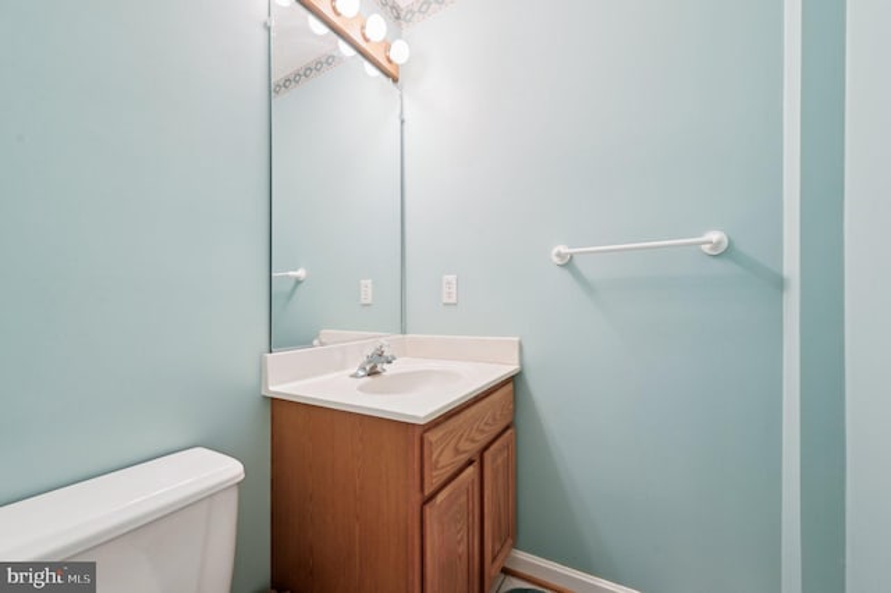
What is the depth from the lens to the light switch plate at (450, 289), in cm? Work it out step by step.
Opposite edges: (450, 274), (450, 304)
Real span parallel to the image plane ≈ 13.3 cm
Span in pixels = 304 − 274 = 30 px
Focal length ≈ 340 px
Distance from the camera = focal length × real span / span in pixels = 340 × 13.3 / 30 = 150.7 cm
